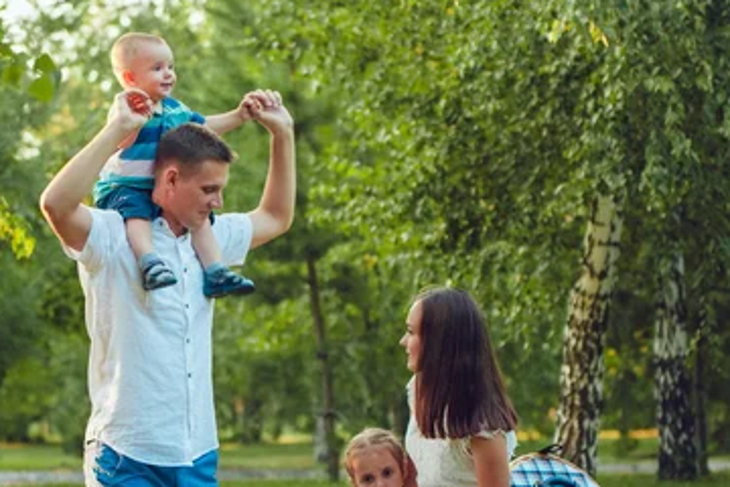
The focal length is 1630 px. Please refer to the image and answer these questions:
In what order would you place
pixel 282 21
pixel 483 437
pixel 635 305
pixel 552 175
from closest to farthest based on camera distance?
pixel 483 437, pixel 552 175, pixel 282 21, pixel 635 305

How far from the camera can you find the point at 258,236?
7639 mm

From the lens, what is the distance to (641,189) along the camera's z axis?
45.3 feet

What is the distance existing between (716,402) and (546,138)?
1622cm

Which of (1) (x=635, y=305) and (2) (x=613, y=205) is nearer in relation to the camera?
(2) (x=613, y=205)

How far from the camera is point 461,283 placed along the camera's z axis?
1752 cm

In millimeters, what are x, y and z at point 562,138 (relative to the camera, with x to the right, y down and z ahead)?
(1866, -985, 15600)

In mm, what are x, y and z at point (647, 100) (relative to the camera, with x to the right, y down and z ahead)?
(2380, -1202, 13961)

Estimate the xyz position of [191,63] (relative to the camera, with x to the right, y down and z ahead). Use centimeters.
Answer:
(-284, -294, 2668)

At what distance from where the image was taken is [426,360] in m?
6.85

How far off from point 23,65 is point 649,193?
10557 millimetres

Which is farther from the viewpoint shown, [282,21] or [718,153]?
[282,21]

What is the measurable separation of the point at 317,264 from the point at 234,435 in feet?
85.2

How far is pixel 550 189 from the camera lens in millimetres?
16365

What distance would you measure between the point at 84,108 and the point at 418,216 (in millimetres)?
19847

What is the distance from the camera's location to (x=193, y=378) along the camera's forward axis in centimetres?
696

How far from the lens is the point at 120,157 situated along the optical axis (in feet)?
23.6

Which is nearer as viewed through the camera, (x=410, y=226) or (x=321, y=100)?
(x=410, y=226)

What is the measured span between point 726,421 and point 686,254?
1583 centimetres

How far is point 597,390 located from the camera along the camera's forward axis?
1736 cm

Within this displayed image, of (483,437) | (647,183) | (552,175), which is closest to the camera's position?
(483,437)

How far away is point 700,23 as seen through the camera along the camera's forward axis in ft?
44.2

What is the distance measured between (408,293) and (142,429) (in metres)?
17.0
